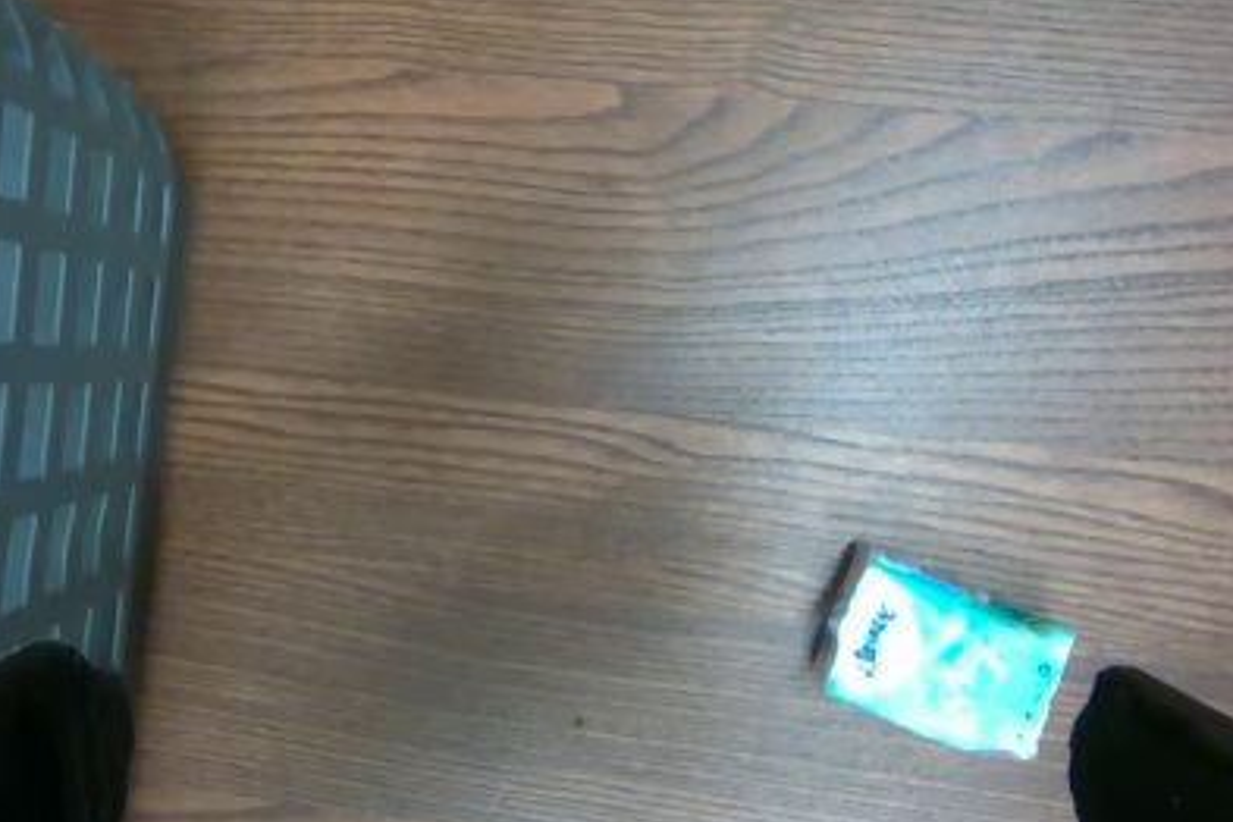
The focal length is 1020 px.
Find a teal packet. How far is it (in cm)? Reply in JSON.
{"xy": [945, 660], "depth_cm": 34.2}
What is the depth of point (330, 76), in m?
0.396
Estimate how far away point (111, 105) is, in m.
0.314
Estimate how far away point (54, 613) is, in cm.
30.0
